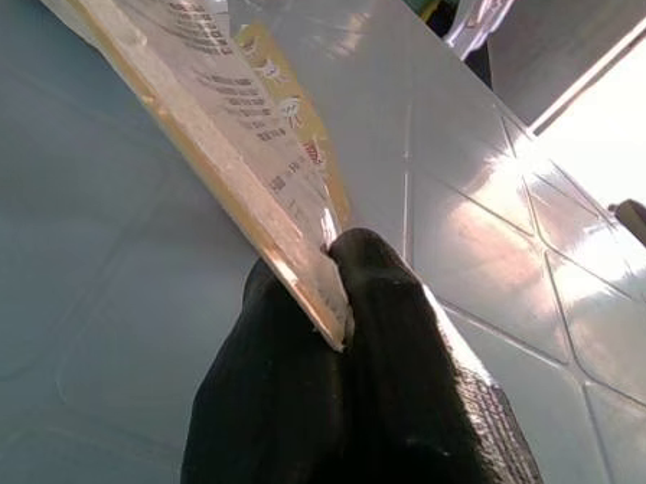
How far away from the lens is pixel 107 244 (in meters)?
0.145

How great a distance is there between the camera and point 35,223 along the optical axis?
0.444ft

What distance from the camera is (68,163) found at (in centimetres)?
15.5

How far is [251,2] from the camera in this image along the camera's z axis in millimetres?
361

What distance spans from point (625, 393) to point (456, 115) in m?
0.236

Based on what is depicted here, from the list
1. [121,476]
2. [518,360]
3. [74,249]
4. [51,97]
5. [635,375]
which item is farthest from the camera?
[635,375]

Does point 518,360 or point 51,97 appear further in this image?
point 518,360

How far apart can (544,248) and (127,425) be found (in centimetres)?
31.2

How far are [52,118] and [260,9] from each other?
0.759 feet

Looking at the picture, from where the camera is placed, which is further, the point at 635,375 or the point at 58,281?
the point at 635,375

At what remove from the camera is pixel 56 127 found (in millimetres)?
161

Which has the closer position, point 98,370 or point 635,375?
point 98,370

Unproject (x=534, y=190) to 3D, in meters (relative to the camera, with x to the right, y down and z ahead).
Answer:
(0.156, -0.039, 0.447)

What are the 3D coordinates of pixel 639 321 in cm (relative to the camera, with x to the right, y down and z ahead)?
(19.8, 5.0, 38.6)

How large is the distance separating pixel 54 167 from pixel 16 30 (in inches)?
2.45

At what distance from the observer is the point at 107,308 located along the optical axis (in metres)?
0.132

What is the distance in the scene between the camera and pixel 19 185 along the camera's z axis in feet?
0.458

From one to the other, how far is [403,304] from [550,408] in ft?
0.662

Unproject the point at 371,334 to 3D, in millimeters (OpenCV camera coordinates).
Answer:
(5, 10, 67)

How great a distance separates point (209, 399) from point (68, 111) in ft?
0.445

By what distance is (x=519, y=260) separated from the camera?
33.5 cm

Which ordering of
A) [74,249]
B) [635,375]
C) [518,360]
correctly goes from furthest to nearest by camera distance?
[635,375], [518,360], [74,249]

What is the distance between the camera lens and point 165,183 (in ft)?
0.576
